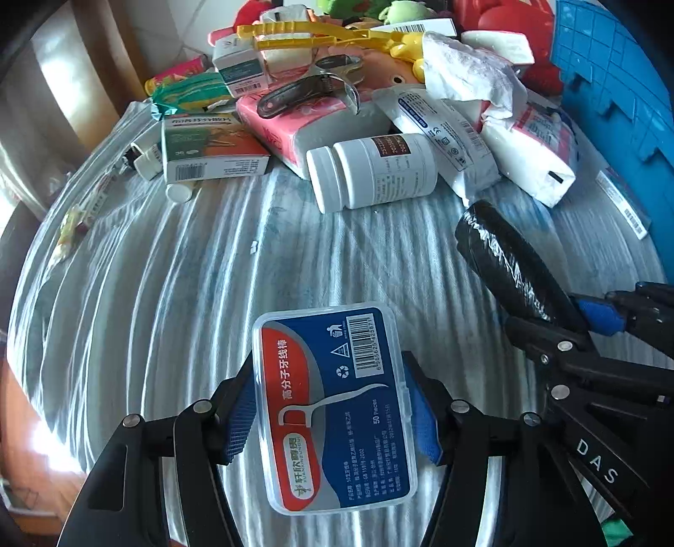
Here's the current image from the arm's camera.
The scene depth at the point at (206, 234) is 0.175 m.
The point at (295, 356) is at a depth of 0.091 m.
The depth of the point at (520, 372) is 0.112 m.
The point at (363, 266) is at a depth of 0.151 m.
The 3D distance between the point at (415, 426) and the point at (295, 356) comes to 0.053 m.
In this image, the depth of the point at (415, 426) is roughly 0.083 m.
The estimated distance from the point at (206, 234) to the point at (403, 330) is 0.151 m.
